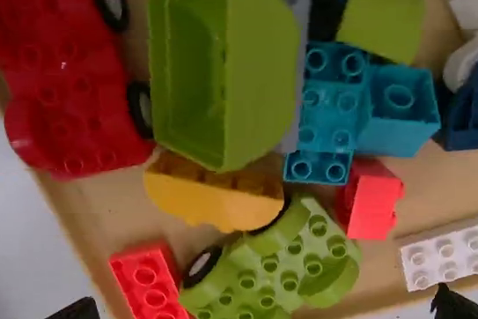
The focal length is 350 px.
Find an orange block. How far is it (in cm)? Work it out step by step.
Position in the image: (210, 199)
Edge pixels: (144, 180), (279, 211)
Size in pixels = √((279 − 144)² + (211 − 180)²) = 139 px
Actual size ≈ 6.4 cm
Distance = focal length × actual size ÷ size in pixels = 350 × 6.4 ÷ 139 = 16.1 cm
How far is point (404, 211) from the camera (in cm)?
19.6
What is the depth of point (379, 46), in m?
0.138
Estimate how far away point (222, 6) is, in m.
0.148
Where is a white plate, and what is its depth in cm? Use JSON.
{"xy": [474, 242], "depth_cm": 19.5}
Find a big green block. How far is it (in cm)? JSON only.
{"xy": [259, 71], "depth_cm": 11.7}
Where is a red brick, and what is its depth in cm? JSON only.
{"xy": [153, 294], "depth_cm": 20.3}
